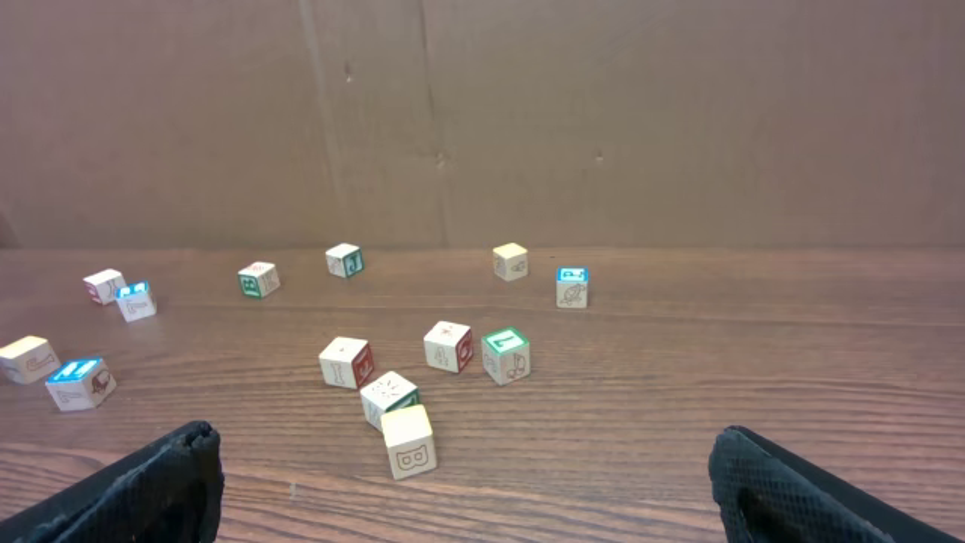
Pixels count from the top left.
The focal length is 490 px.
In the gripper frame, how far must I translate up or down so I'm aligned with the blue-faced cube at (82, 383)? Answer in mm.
176 mm down.
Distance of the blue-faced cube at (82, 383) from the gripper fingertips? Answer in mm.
About 441 mm.
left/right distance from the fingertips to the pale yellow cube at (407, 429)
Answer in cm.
5 cm left.
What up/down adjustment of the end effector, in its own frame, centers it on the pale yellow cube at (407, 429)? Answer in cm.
15 cm down.
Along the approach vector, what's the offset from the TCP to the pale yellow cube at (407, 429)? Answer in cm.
About 17 cm.
